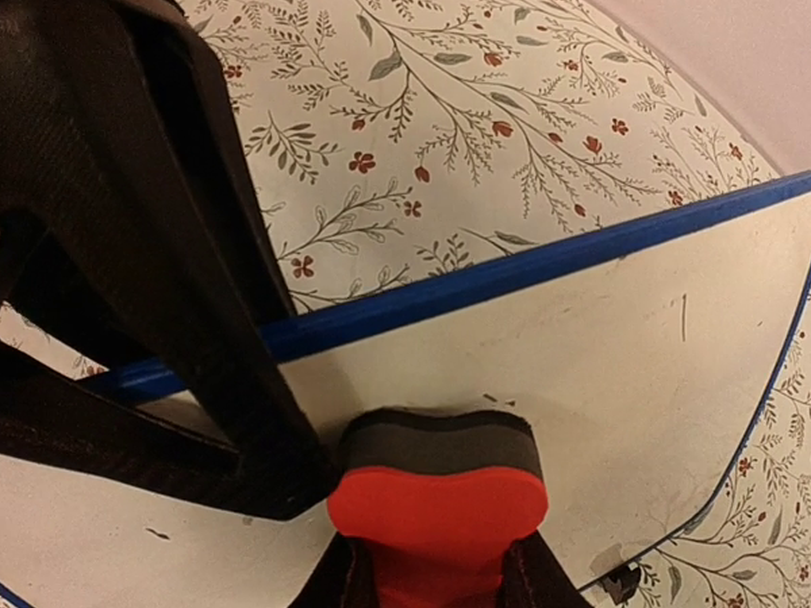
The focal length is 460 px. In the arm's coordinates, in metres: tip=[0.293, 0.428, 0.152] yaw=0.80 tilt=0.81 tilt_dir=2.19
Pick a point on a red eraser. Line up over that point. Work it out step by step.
Red eraser: at (437, 504)
Where the gripper would land: (436, 519)
Error right in the image ~ -0.005 m
Error up in the image ~ 0.006 m
Image right, in the arm's axes = (cos(yaw), sin(yaw)) = (cos(0.80), sin(0.80)) = (0.697, 0.717)
Image up, in the arm's axes = (-sin(yaw), cos(yaw)) = (-0.717, 0.697)
Move = error right * image right + error up * image up = -0.005 * (0.697, 0.717) + 0.006 * (-0.717, 0.697) = (-0.008, 0.001) m
Goal = tip + move = (0.293, 0.428) + (-0.008, 0.001) = (0.285, 0.429) m
Distance to move = sqrt((-0.008)**2 + 0.001**2) = 0.008 m
Lined up to begin with (within 0.02 m)? 0.008 < 0.02, so yes
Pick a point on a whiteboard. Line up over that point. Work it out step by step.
Whiteboard: at (604, 353)
Where the gripper would land: (436, 519)
Error right in the image ~ 0.036 m
Error up in the image ~ 0.035 m
Image right, in the arm's axes = (cos(yaw), sin(yaw)) = (cos(0.80), sin(0.80)) = (0.697, 0.717)
Image up, in the arm's axes = (-sin(yaw), cos(yaw)) = (-0.717, 0.697)
Move = error right * image right + error up * image up = 0.036 * (0.697, 0.717) + 0.035 * (-0.717, 0.697) = (0.000, 0.050) m
Goal = tip + move = (0.293, 0.428) + (0.000, 0.050) = (0.293, 0.478) m
Distance to move = sqrt(0.000**2 + 0.050**2) = 0.050 m
Lined up to begin with (within 0.02 m)? 0.050 >= 0.02, so no
